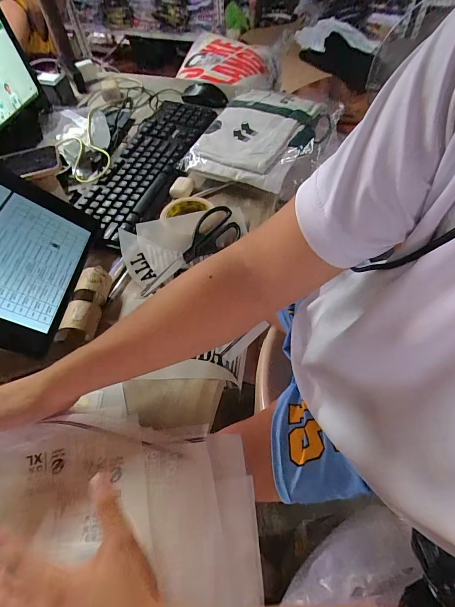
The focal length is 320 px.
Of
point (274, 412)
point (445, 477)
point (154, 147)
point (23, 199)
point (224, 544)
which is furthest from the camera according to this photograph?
point (154, 147)

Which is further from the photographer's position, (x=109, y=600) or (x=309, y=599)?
(x=309, y=599)

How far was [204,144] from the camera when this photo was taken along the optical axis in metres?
0.62

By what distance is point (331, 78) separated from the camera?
6.585ft

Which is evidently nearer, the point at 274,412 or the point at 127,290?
the point at 127,290

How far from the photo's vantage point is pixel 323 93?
2029 millimetres

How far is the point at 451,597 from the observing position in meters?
0.46

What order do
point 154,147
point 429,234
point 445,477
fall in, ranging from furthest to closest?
point 154,147
point 445,477
point 429,234

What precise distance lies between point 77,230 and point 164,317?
0.29 metres

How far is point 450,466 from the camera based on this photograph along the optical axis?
0.25 m

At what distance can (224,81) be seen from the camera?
1.02 meters

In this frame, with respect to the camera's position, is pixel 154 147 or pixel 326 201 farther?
pixel 154 147

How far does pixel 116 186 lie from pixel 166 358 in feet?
1.36

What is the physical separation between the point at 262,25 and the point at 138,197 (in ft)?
7.94

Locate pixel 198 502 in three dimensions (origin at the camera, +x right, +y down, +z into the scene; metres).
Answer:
(-0.030, 0.205, 0.330)

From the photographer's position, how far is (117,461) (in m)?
0.34

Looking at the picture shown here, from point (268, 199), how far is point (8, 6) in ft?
6.41

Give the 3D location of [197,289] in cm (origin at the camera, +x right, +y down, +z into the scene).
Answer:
(-2.7, -1.3, 28.9)

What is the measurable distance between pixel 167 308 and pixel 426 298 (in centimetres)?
21.0

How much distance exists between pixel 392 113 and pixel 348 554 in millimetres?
659

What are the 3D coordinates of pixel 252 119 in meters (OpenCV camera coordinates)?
(0.050, -0.371, 0.645)

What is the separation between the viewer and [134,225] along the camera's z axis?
54.4cm

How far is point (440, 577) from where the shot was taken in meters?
0.48
